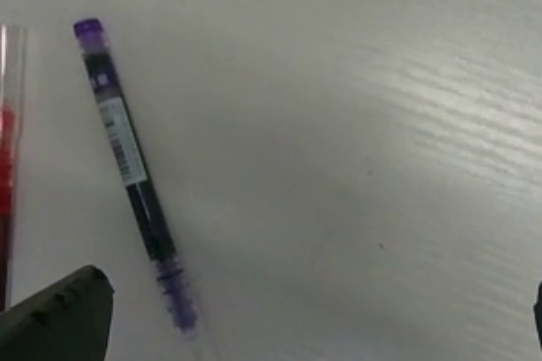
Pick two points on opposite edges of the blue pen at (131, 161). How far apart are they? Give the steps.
Physical size ≈ 11.3 cm
Edge pixels: (84, 20), (189, 335)
Apparent size = √((189 − 84)² + (335 − 20)²) = 332 px
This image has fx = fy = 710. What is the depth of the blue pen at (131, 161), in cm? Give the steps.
Distance from the camera = focal length × physical size / apparent size = 710 × 11.3 / 332 = 24.2 cm
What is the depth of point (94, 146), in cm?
24.6
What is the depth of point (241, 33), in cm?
24.1
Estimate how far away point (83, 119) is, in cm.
24.5
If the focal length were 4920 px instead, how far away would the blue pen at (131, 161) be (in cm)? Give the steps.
Distance from the camera = focal length × physical size / apparent size = 4920 × 11.3 / 332 = 167.5 cm
